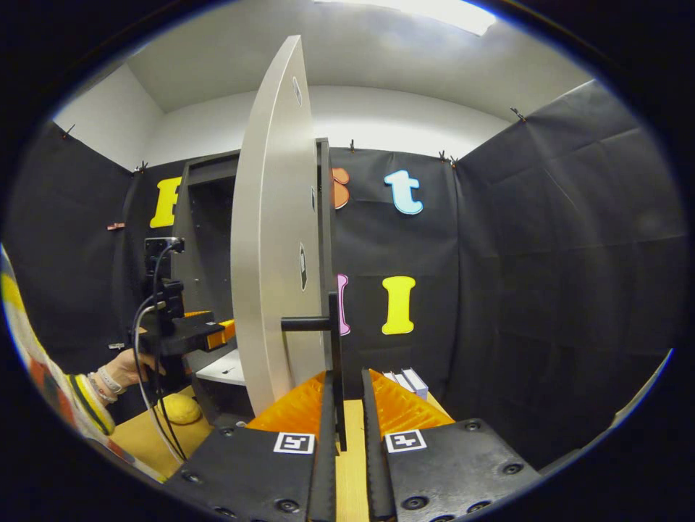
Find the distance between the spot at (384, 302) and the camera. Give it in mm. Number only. 971
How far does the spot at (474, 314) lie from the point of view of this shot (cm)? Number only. 88.9
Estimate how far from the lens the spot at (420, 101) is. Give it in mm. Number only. 1355
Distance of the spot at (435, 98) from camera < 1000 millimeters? no
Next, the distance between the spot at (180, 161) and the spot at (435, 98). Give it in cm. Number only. 197.1
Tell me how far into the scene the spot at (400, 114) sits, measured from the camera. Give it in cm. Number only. 126.2
